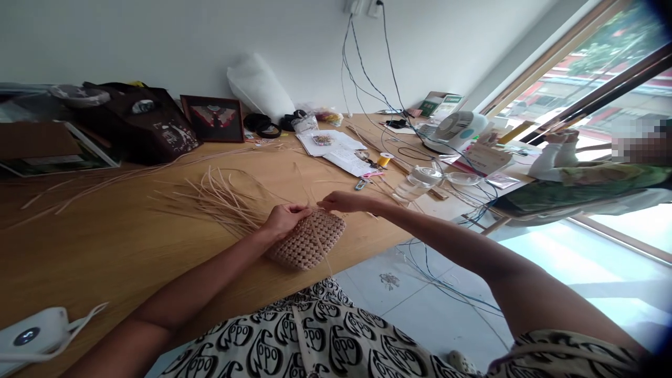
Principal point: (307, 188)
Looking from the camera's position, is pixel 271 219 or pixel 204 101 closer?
pixel 271 219

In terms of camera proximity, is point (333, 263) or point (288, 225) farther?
point (333, 263)

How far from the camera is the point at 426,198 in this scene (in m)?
0.619

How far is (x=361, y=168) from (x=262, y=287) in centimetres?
61.1

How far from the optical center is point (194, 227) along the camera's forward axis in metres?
0.394

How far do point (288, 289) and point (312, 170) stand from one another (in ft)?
1.594

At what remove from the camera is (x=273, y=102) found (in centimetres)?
87.6

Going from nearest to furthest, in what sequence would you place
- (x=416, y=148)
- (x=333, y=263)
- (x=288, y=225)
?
1. (x=288, y=225)
2. (x=333, y=263)
3. (x=416, y=148)

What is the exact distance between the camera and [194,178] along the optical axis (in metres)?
0.518

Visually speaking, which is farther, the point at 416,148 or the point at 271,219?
the point at 416,148

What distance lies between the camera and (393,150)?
0.916 meters

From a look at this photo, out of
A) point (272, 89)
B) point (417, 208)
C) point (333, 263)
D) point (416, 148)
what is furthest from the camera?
point (416, 148)

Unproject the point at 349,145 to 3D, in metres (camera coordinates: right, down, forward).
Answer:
(0.220, -0.296, 0.856)

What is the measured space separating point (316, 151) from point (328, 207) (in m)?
0.488

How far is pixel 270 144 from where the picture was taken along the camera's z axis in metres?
0.782

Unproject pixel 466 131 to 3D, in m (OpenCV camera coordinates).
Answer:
(0.838, -0.393, 0.860)

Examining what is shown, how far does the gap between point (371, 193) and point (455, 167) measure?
650mm

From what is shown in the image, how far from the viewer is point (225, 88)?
89.0cm

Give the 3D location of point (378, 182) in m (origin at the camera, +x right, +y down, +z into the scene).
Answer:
(0.280, -0.028, 0.644)

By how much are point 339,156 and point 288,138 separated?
12.93 inches

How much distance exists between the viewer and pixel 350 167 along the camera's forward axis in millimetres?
685

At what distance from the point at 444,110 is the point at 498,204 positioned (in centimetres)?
134.5

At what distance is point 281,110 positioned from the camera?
0.914 m
